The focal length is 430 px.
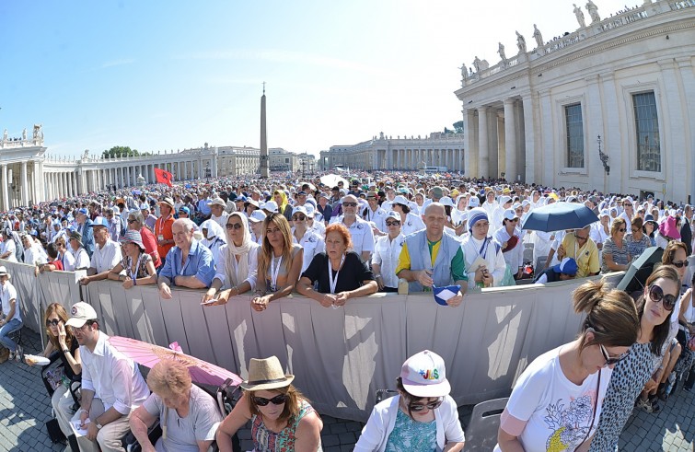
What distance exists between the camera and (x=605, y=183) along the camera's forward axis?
27.8m

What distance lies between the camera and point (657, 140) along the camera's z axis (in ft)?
80.9

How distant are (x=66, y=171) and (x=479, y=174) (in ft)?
242

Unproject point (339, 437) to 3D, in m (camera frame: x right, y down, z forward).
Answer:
(-0.08, 2.09, 4.23)

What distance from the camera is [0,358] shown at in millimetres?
6512

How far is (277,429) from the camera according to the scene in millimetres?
2971

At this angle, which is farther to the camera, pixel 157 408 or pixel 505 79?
pixel 505 79

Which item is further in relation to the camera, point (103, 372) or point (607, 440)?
point (103, 372)

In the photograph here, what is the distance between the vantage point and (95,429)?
3.88 m

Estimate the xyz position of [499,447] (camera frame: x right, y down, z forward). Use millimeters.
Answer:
(850, 1241, 2395)

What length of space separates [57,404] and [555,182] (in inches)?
1360

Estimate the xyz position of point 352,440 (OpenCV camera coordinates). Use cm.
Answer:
(5, 210, 419)

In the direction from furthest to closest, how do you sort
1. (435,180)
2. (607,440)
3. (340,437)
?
(435,180)
(340,437)
(607,440)

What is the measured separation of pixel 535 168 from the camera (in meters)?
34.5

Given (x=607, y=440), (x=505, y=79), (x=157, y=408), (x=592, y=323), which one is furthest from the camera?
(x=505, y=79)

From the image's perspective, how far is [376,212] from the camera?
9477 millimetres

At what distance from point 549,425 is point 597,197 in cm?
2161

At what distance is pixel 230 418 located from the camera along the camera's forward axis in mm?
3184

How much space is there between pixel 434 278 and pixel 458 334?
23.4 inches

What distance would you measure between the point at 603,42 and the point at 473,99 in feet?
55.3

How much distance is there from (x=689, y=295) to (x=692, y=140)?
73.7 feet

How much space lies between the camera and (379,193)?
14203 millimetres

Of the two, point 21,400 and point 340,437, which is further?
point 21,400
